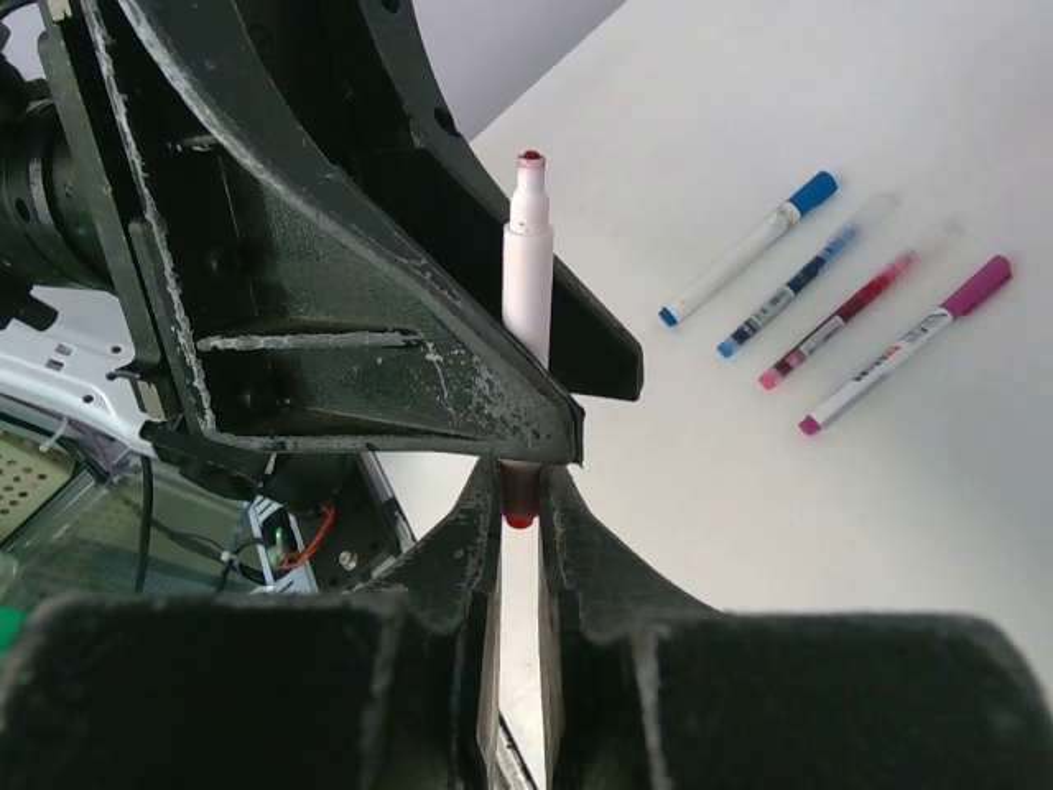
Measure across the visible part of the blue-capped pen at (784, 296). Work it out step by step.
Real size ≈ 14.8 cm
Endpoints: (722, 355), (891, 196)
Size in the image = √((891 − 722)² + (355 − 196)²) = 232 px
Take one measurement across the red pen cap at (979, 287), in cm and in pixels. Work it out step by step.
Real size ≈ 3.9 cm
Endpoints: (951, 313), (1008, 262)
Size in the image = √((1008 − 951)² + (313 − 262)²) = 76 px
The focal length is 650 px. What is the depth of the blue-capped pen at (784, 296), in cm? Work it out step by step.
Depth = focal length × real size ÷ size in the image = 650 × 14.8 ÷ 232 = 41.5 cm
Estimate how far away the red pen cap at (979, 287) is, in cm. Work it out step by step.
Depth = focal length × real size ÷ size in the image = 650 × 3.9 ÷ 76 = 33.4 cm
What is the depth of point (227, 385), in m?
0.138
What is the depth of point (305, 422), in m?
0.142
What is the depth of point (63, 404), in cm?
38.0
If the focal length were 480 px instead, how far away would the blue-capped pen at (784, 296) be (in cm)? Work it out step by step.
Depth = focal length × real size ÷ size in the image = 480 × 14.8 ÷ 232 = 30.6 cm
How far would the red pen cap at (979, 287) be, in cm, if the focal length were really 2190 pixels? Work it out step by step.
Depth = focal length × real size ÷ size in the image = 2190 × 3.9 ÷ 76 = 112.4 cm
